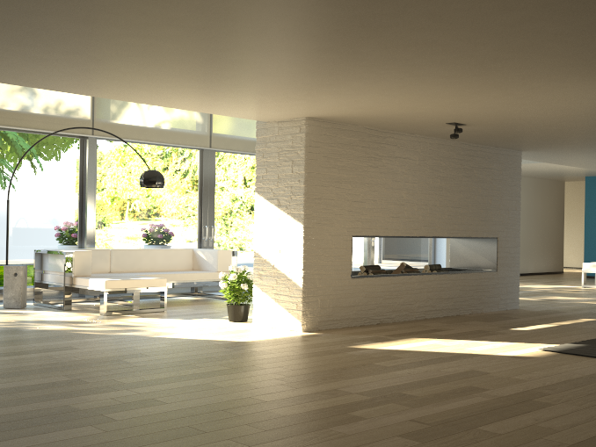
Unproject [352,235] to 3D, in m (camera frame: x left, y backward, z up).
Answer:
(-0.52, -7.50, -0.12)

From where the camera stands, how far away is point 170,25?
13.0ft

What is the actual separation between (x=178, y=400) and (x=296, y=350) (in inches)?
74.2

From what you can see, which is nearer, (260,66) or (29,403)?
(29,403)

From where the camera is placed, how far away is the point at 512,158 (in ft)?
31.1

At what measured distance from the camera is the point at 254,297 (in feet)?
24.7

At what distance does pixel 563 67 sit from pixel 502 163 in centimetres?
466

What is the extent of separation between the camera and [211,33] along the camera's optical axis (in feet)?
13.5

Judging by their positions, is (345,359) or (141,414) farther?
(345,359)

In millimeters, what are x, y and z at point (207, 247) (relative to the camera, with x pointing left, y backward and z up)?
(1308, -11342, -345)

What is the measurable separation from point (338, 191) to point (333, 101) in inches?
53.5

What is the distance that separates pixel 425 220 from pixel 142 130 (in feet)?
14.1

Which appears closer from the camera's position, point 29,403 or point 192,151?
point 29,403

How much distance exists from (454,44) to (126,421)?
259 cm

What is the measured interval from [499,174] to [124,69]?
550cm

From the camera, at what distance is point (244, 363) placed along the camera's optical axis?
17.7 ft

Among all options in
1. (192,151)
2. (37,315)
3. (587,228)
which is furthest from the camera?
(587,228)

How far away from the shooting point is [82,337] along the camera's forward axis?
21.3 feet

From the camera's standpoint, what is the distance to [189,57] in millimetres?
4703

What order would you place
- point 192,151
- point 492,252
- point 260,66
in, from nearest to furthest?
1. point 260,66
2. point 492,252
3. point 192,151

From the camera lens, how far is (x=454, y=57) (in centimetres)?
455

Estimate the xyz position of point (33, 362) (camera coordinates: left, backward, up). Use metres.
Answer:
(1.78, -5.28, -0.94)

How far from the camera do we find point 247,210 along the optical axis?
1191 centimetres
